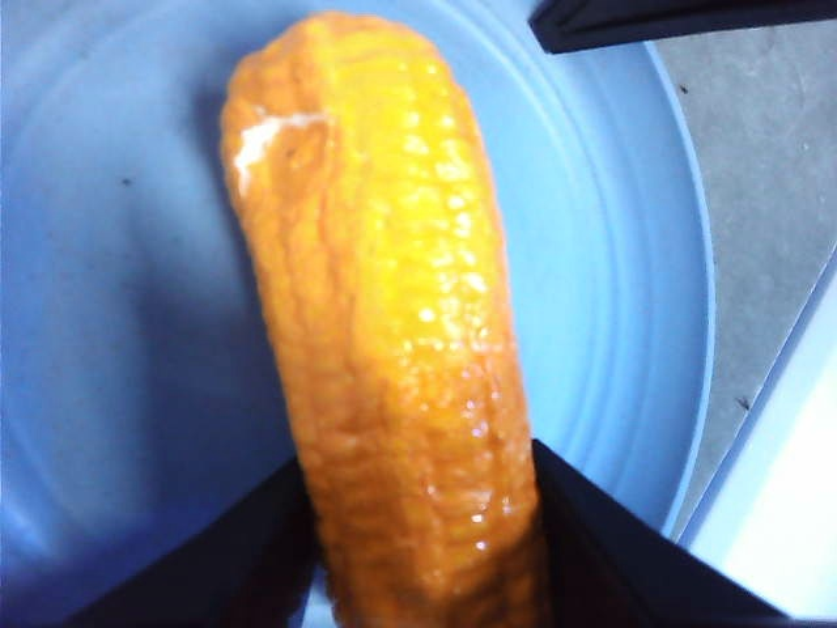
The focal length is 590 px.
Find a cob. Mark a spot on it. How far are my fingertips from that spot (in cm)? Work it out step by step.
Where the fingertips would meet: at (433, 457), depth ≈ 12.3 cm
Cob: at (392, 327), depth ≈ 9.7 cm
Forward = object depth - fingertip depth = 9.7 - 12.3 = -2.6 cm
Right of the fingertips ≈ -0.7 cm
Down from the fingertips ≈ -2.8 cm
Total distance = sqrt(forward^2 + right^2 + down^2) = sqrt((-2.6)^2 + (-0.7)^2 + (-2.8)^2) = 3.9 cm
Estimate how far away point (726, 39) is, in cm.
32.4
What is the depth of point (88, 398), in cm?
12.6
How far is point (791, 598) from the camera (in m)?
0.306
